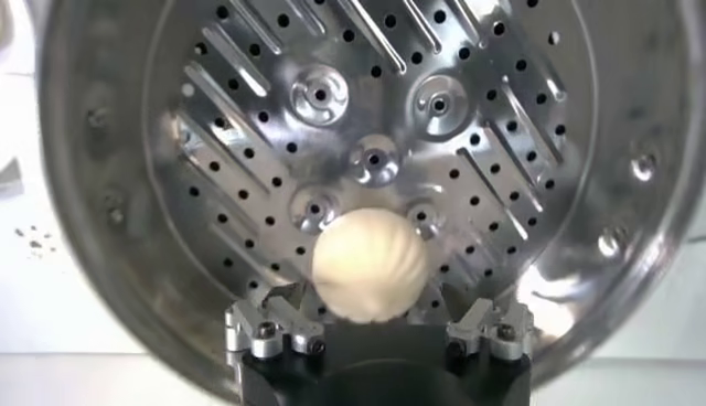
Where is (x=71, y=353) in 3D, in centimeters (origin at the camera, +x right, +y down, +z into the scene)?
(-36.8, 19.1, 46.0)

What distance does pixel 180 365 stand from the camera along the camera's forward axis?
0.634ft

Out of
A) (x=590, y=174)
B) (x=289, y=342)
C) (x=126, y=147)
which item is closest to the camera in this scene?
(x=289, y=342)

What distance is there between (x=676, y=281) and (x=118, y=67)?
2.038ft

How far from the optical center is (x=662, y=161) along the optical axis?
0.18 metres

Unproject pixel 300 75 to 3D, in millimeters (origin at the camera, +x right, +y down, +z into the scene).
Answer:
(-33, -75, 210)

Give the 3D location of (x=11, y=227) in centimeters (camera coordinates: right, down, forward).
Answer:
(-38.1, 2.6, 39.5)

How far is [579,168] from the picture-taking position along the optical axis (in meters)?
0.24

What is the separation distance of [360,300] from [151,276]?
0.12 meters

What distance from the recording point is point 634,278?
0.19 meters

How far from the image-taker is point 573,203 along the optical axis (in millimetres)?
243

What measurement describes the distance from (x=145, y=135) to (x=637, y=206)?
281 mm

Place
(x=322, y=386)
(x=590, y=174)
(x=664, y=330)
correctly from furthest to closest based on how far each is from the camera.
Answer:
(x=664, y=330) → (x=590, y=174) → (x=322, y=386)

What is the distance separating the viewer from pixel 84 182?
16.5cm

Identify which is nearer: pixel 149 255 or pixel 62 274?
pixel 149 255

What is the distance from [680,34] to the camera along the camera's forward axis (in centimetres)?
15.4

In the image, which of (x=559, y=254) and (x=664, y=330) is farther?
(x=664, y=330)

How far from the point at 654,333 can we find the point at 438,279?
0.43 m

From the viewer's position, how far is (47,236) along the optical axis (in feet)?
1.31

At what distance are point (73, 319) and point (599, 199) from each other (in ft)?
1.87

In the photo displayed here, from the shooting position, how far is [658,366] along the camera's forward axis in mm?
483

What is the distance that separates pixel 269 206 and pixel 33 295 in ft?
1.29

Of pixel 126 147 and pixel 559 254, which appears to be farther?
pixel 559 254
